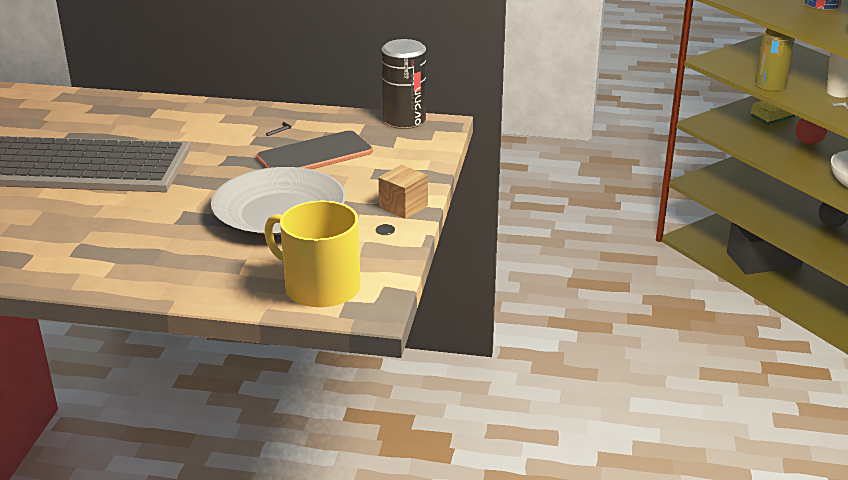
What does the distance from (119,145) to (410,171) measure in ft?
1.463

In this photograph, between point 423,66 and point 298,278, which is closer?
point 298,278

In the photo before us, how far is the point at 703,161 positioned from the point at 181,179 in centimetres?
195.3

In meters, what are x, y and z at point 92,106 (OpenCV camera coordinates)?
(-0.526, -0.212, 1.778)

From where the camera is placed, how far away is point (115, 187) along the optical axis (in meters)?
1.539

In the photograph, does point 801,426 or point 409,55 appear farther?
point 801,426

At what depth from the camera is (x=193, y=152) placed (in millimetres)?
1641

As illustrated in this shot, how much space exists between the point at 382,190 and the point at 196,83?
0.829 metres

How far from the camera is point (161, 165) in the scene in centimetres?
157.1

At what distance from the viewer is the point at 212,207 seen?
1.455 metres

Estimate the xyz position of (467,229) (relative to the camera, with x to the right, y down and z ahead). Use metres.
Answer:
(0.087, -0.021, 2.241)

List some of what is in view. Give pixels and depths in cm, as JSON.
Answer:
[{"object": "plate", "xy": [271, 195], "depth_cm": 152.3}, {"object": "mug", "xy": [318, 260], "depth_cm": 127.1}]

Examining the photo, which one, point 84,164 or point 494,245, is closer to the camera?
point 84,164

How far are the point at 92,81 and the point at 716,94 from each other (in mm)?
2073

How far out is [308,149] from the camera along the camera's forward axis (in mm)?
1631

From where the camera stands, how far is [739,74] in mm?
2478

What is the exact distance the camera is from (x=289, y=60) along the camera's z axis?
2.116 m

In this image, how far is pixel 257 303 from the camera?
131.2 cm
